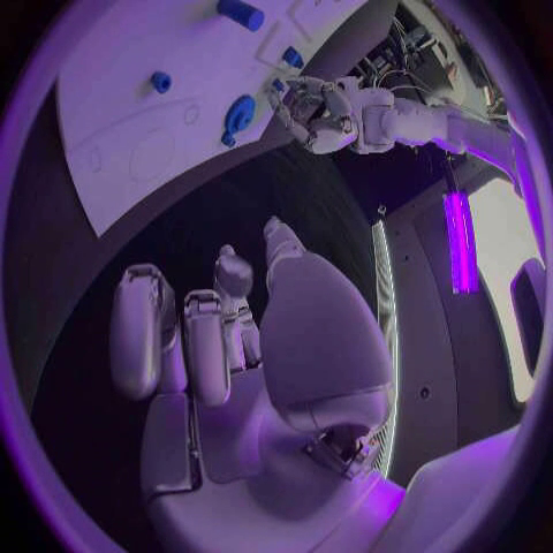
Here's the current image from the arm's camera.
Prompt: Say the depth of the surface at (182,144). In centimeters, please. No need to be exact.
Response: 16

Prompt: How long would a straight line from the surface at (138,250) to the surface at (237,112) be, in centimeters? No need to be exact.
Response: 25

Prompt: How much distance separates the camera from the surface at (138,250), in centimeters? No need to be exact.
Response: 21

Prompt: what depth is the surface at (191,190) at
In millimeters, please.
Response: 293

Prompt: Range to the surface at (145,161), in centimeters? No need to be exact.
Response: 13

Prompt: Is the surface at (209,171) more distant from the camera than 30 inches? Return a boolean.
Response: False

